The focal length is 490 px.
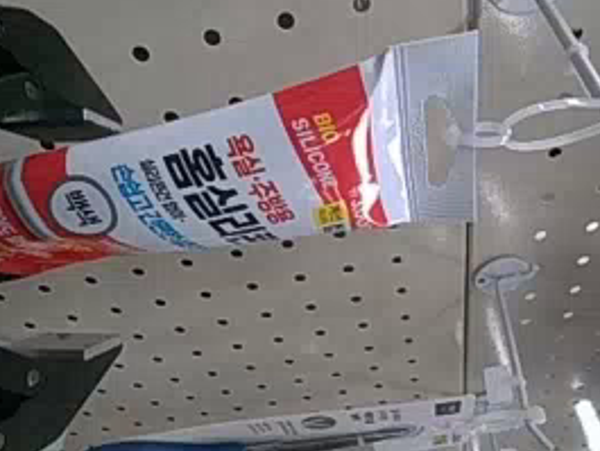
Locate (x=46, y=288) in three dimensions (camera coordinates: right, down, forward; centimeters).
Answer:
(-14.6, 3.7, 29.2)

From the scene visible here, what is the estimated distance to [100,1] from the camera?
0.600ft

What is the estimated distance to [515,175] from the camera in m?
0.24

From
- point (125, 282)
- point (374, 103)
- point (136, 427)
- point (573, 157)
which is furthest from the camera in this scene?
point (136, 427)

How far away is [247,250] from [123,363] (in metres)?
0.15

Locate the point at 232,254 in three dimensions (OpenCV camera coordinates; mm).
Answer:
(-37, 16, 274)

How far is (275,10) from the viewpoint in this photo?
0.18m

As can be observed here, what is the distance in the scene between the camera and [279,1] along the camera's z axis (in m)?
0.18

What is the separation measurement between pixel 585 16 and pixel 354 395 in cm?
30.7

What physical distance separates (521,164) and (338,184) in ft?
0.51

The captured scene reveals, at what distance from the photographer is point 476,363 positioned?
1.192 feet

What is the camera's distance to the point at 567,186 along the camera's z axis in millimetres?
245

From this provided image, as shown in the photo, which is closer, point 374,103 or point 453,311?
point 374,103

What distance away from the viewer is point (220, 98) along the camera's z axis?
0.21 m

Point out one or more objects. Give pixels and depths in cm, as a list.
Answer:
- tube [189, 180]: 11.3 cm

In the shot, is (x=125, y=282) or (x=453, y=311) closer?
(x=125, y=282)

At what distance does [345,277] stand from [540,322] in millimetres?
149

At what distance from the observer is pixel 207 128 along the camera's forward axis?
4.41 inches
